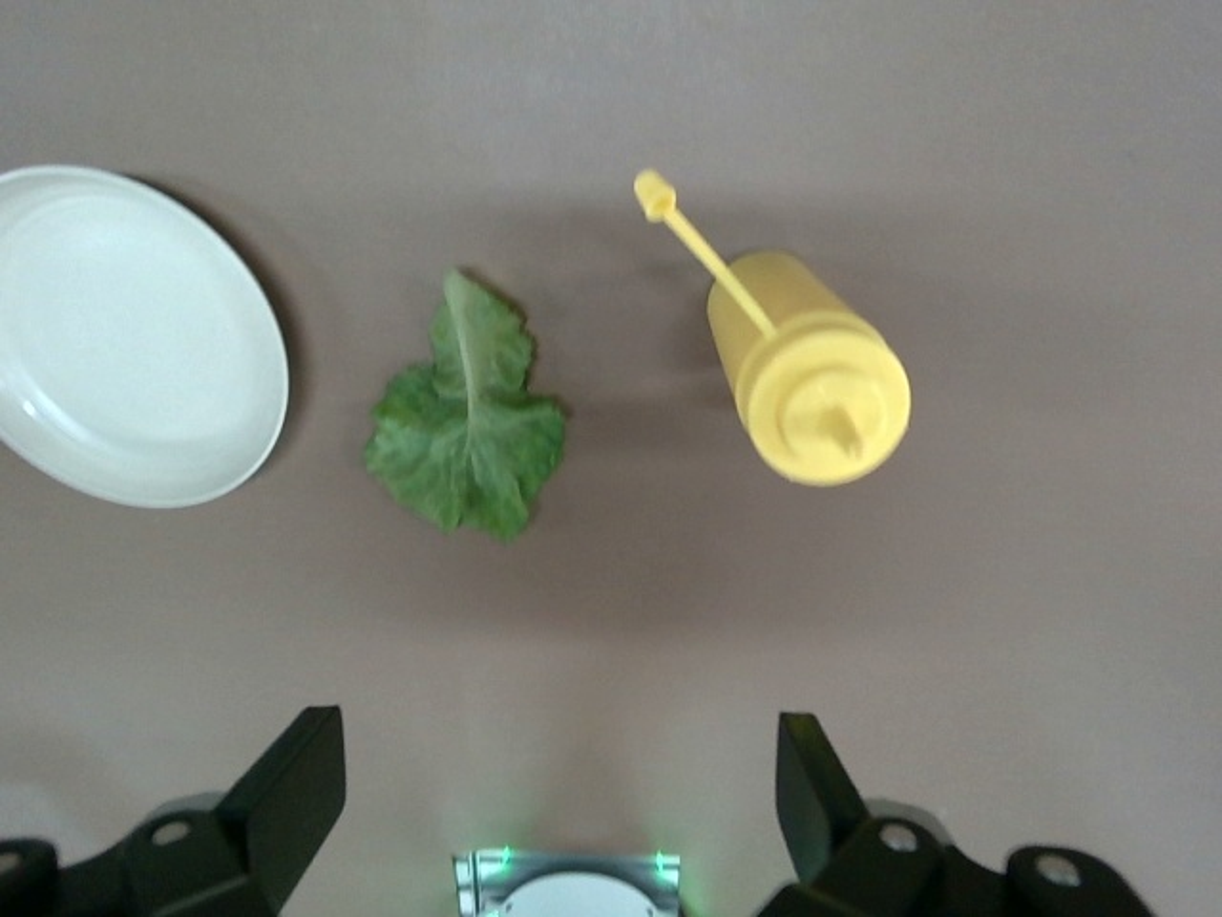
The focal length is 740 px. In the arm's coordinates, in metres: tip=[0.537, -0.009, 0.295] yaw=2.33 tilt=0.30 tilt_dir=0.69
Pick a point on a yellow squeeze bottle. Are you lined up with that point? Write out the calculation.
Yellow squeeze bottle: pixel (816, 377)
Where the gripper would land: (603, 355)
Gap right in the image ~ 0.082 m
Gap up in the image ~ 0.041 m, ignoring height (the point only appears below the landing spot because of the viewpoint)
Image right, in the arm's axes = (cos(yaw), sin(yaw)) = (cos(2.33), sin(2.33)) = (-0.688, 0.725)
Image up, in the arm's axes = (-sin(yaw), cos(yaw)) = (-0.725, -0.688)
Move = gap right * image right + gap up * image up = 0.082 * (-0.688, 0.725) + 0.041 * (-0.725, -0.688) = (-0.086, 0.031) m
Goal = tip + move = (0.537, -0.009) + (-0.086, 0.031) = (0.451, 0.022) m
Distance to move = sqrt((-0.086)**2 + 0.031**2) = 0.091 m
Lined up (within 0.02 m)? 0.091 >= 0.02, so no
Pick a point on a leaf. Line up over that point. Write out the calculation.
Leaf: pixel (464, 447)
Where the gripper would land: (603, 355)
Gap right in the image ~ -0.084 m
Gap up in the image ~ -0.052 m
Image right, in the arm's axes = (cos(yaw), sin(yaw)) = (cos(2.33), sin(2.33)) = (-0.688, 0.725)
Image up, in the arm's axes = (-sin(yaw), cos(yaw)) = (-0.725, -0.688)
Move = gap right * image right + gap up * image up = -0.084 * (-0.688, 0.725) + (-0.052) * (-0.725, -0.688) = (0.095, -0.025) m
Goal = tip + move = (0.537, -0.009) + (0.095, -0.025) = (0.632, -0.034) m
Distance to move = sqrt(0.095**2 + (-0.025)**2) = 0.098 m
Lined up before the move (within 0.02 m)? 0.098 >= 0.02, so no
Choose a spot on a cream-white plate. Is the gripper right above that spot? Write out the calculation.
Cream-white plate: pixel (142, 344)
Where the gripper would land: (603, 355)
Gap right in the image ~ -0.275 m
Gap up in the image ~ 0.010 m
Image right, in the arm's axes = (cos(yaw), sin(yaw)) = (cos(2.33), sin(2.33)) = (-0.688, 0.725)
Image up, in the arm's axes = (-sin(yaw), cos(yaw)) = (-0.725, -0.688)
Move = gap right * image right + gap up * image up = -0.275 * (-0.688, 0.725) + 0.010 * (-0.725, -0.688) = (0.182, -0.206) m
Goal = tip + move = (0.537, -0.009) + (0.182, -0.206) = (0.719, -0.215) m
Distance to move = sqrt(0.182**2 + (-0.206)**2) = 0.275 m
Lined up (within 0.02 m)? 0.275 >= 0.02, so no
